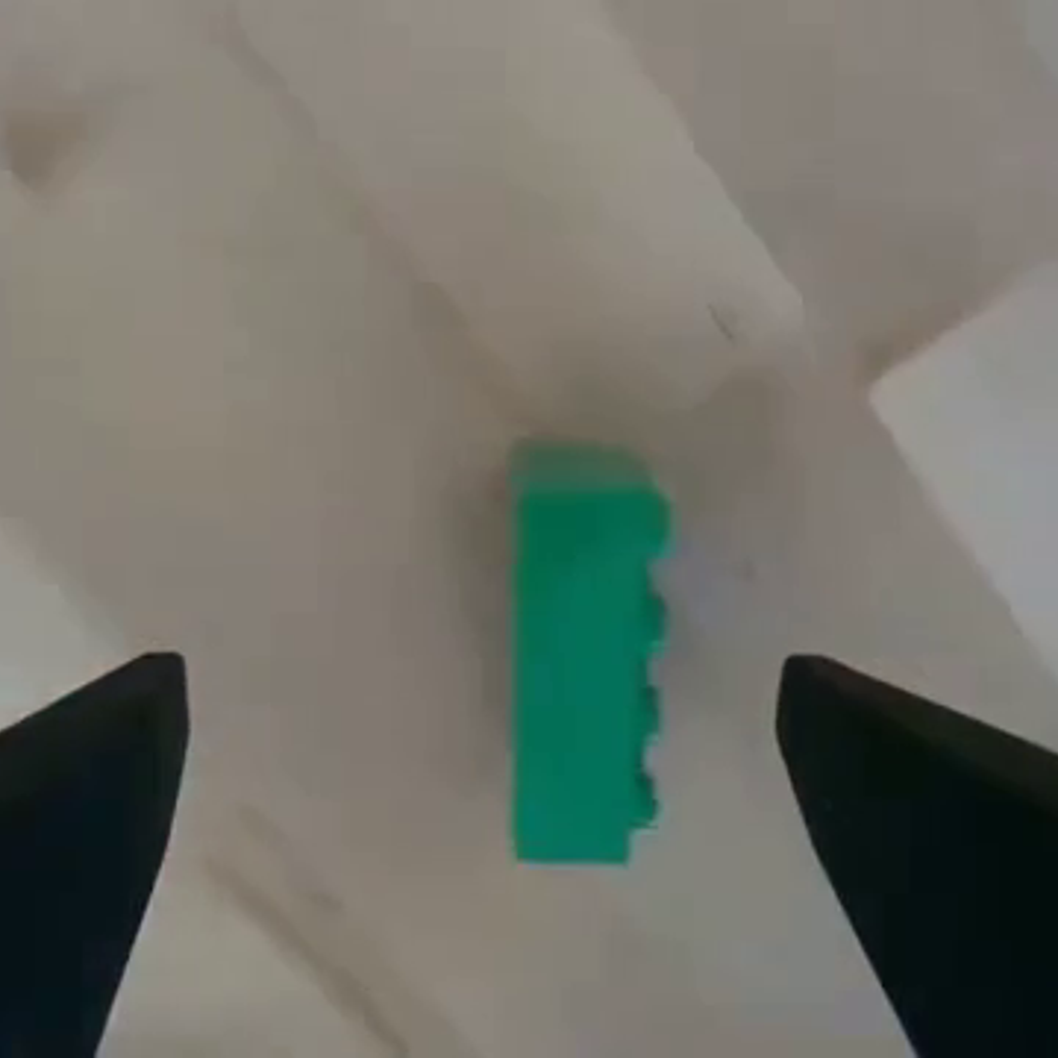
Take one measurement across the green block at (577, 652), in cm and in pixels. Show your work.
Actual span: about 2.2 cm
Endpoints: (512, 652), (659, 652)
Span in the image = 659 - 512 = 147 px
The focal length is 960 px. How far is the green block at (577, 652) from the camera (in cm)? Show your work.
Depth = focal length * actual span / span in the image = 960 * 2.2 / 147 = 14.4 cm
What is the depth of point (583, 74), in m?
0.15
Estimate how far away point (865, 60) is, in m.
0.14
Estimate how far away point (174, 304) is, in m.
0.17
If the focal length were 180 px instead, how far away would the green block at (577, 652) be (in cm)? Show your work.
Depth = focal length * actual span / span in the image = 180 * 2.2 / 147 = 2.7 cm
